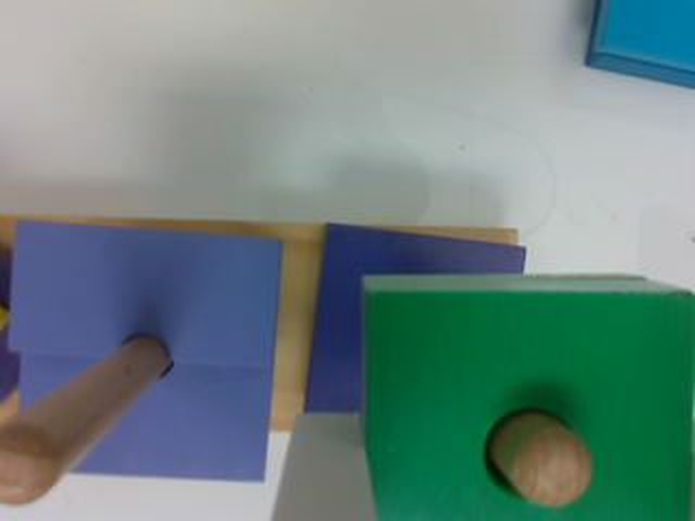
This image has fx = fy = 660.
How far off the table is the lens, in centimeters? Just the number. 29.2
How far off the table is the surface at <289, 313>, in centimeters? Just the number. 2.0
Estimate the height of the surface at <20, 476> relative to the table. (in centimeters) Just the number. 18.6
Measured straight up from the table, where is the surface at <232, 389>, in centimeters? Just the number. 8.3
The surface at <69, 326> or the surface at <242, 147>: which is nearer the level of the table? surface at <242, 147>
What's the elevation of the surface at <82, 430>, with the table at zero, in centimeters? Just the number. 17.0
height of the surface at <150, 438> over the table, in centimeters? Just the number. 8.2
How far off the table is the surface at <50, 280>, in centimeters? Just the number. 9.0
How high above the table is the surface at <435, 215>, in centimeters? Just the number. 0.0
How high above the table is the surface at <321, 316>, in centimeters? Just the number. 3.1
